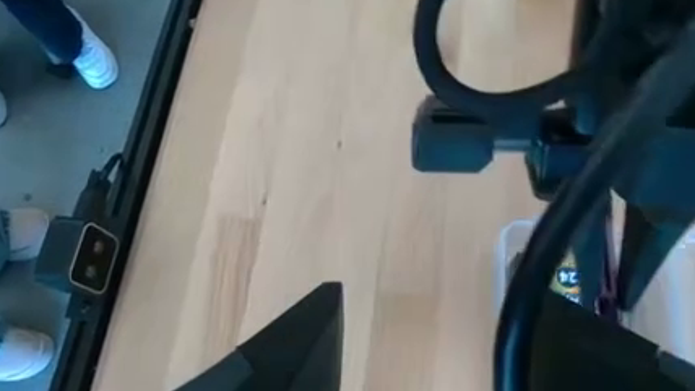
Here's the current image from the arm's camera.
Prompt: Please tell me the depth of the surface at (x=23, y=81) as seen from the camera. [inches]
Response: Measured from the camera, the surface at (x=23, y=81) is 56.9 inches away.

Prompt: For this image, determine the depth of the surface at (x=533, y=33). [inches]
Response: The range from the camera to the surface at (x=533, y=33) is 18.7 inches.

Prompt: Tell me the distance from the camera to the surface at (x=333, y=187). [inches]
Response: From the lens, the surface at (x=333, y=187) is about 16.8 inches away.

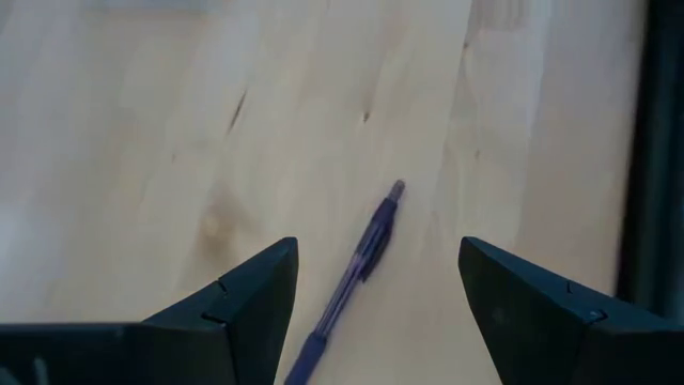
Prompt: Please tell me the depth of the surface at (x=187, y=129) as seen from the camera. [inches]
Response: Measured from the camera, the surface at (x=187, y=129) is 9.7 inches away.

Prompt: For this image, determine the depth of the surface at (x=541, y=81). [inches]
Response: The range from the camera to the surface at (x=541, y=81) is 8.3 inches.

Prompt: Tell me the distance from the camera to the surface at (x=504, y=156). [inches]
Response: From the lens, the surface at (x=504, y=156) is about 8.1 inches away.

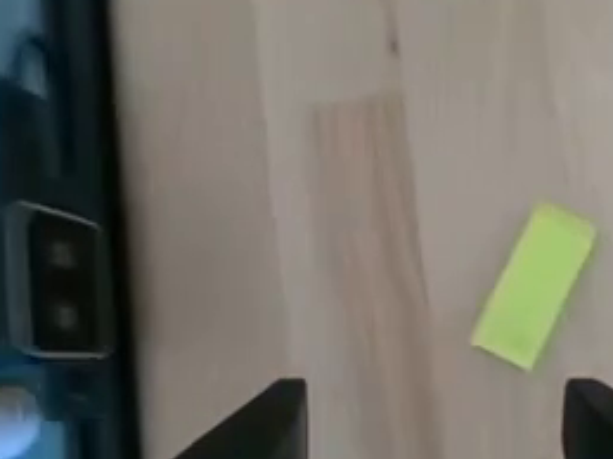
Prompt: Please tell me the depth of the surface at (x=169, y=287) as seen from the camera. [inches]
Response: Measured from the camera, the surface at (x=169, y=287) is 10.5 inches away.

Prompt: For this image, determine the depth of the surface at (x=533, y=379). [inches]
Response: The range from the camera to the surface at (x=533, y=379) is 9.2 inches.

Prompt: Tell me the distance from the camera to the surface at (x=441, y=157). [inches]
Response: From the lens, the surface at (x=441, y=157) is about 9.8 inches away.

